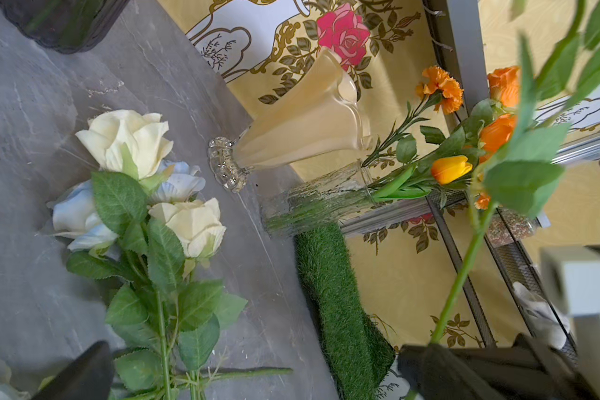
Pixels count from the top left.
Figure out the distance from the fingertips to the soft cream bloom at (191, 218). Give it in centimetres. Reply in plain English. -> Around 21.1 cm to the soft cream bloom at (191, 218).
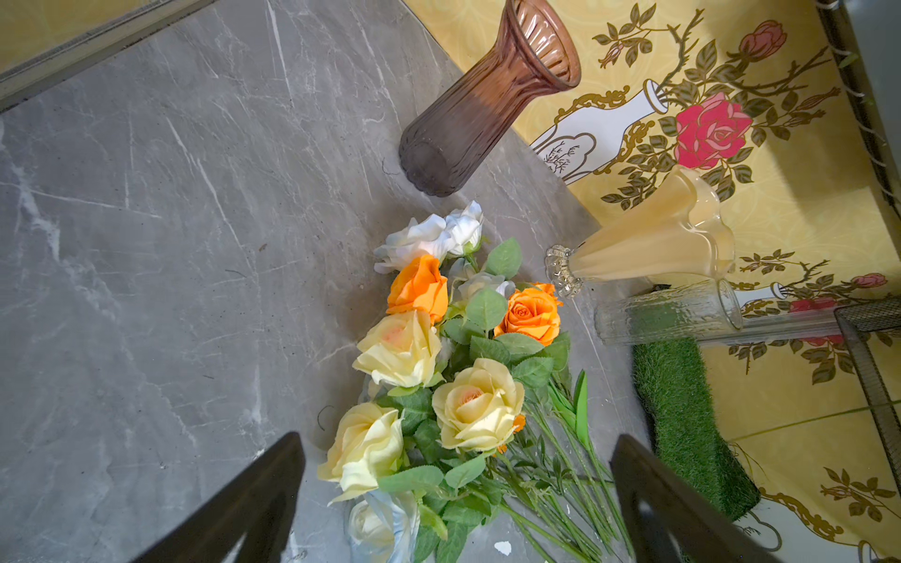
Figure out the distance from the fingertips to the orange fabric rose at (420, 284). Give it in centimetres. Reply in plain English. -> Around 21.5 cm to the orange fabric rose at (420, 284).
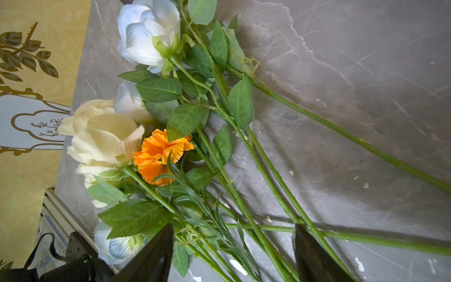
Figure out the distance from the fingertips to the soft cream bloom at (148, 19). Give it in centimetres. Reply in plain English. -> Around 20.7 cm to the soft cream bloom at (148, 19).
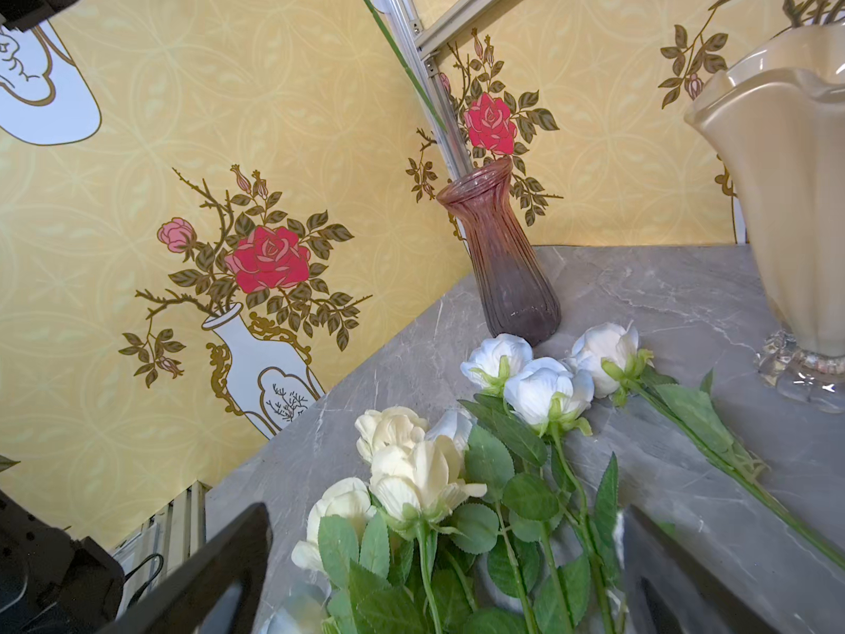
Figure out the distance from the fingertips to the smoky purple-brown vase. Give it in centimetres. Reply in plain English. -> Around 37.9 cm to the smoky purple-brown vase.
